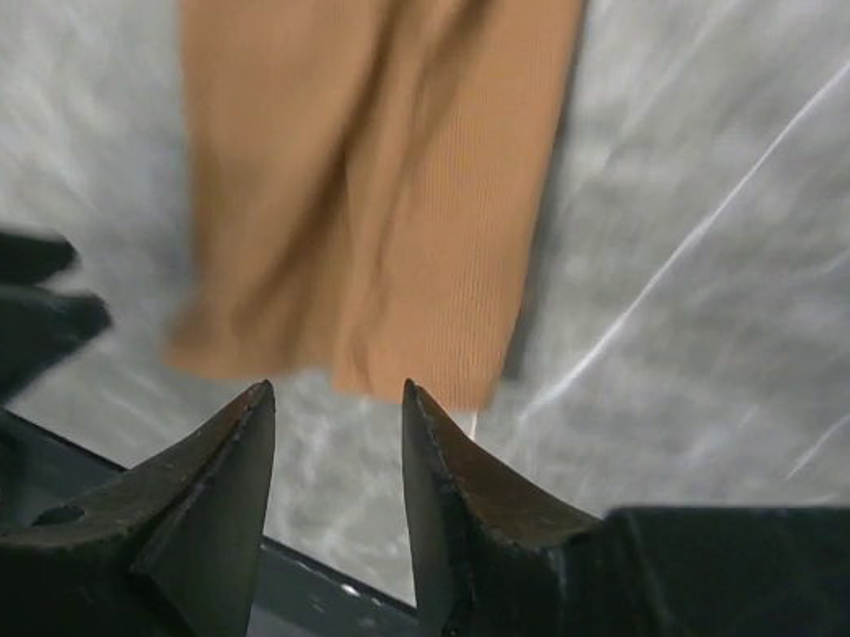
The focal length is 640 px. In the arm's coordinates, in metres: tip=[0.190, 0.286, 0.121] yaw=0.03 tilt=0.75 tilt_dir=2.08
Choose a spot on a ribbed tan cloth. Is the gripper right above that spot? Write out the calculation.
Ribbed tan cloth: at (375, 77)
Where the gripper would land: (447, 321)
Error right in the image ≈ -0.033 m
Error up in the image ≈ 0.087 m
Image right, in the arm's axes = (cos(yaw), sin(yaw)) = (cos(0.03), sin(0.03)) = (1.000, 0.030)
Image up, in the arm's axes = (-sin(yaw), cos(yaw)) = (-0.030, 1.000)
Move = error right × image right + error up × image up = -0.033 × (1.000, 0.030) + 0.087 × (-0.030, 1.000) = (-0.036, 0.086) m
Target = tip + move = (0.190, 0.286) + (-0.036, 0.086) = (0.154, 0.372) m
Distance to move = √((-0.036)² + 0.086²) = 0.093 m
Lined up (within 0.02 m)? 0.093 ≥ 0.02, so no
